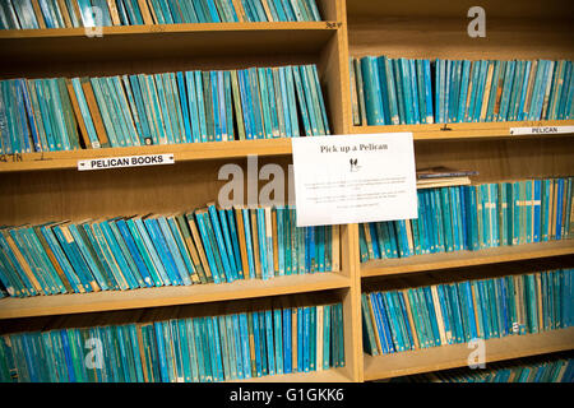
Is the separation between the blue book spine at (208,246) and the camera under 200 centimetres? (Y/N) Y.
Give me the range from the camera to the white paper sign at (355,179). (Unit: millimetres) 901 millimetres.
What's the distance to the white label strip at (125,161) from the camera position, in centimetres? 85.7 centimetres.
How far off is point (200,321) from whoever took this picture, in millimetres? 960 millimetres.
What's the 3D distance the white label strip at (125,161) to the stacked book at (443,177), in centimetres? 82.9 centimetres.
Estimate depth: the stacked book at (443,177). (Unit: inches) 40.4 inches.
